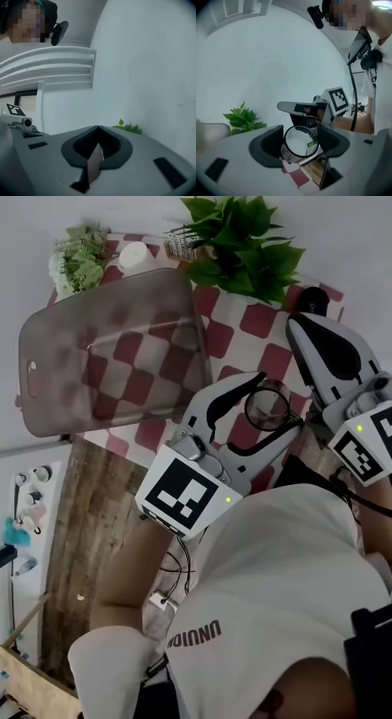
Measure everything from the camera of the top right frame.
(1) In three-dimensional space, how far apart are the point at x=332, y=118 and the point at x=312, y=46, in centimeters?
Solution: That's roughly 87.5 centimeters.
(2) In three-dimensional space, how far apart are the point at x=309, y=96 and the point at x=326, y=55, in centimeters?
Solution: That's roughly 78.0 centimeters.
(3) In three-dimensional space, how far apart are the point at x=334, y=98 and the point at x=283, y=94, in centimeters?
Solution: That's roughly 38.1 centimeters.
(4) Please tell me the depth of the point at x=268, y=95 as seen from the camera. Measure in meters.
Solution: 0.402 meters, roughly.
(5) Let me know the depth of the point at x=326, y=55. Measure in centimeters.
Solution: It's roughly 72.9 centimeters from the lens.
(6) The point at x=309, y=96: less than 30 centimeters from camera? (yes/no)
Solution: no
